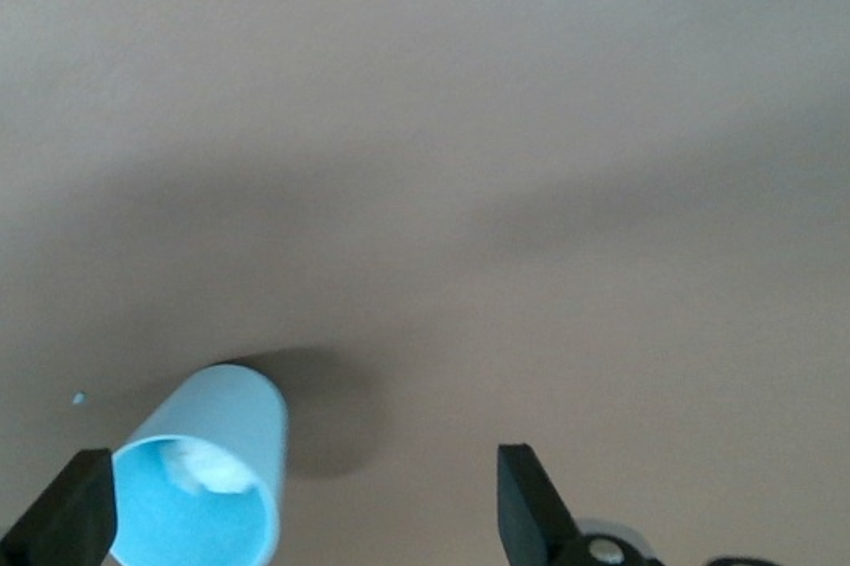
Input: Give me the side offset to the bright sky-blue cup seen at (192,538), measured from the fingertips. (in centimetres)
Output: 5.8 to the left
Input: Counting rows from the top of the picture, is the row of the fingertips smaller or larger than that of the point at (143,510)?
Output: smaller
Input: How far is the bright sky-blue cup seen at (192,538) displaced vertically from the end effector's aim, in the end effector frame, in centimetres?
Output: 9.5 down
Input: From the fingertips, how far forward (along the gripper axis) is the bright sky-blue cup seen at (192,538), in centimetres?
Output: 11.1
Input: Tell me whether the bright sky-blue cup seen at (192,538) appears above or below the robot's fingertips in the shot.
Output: below
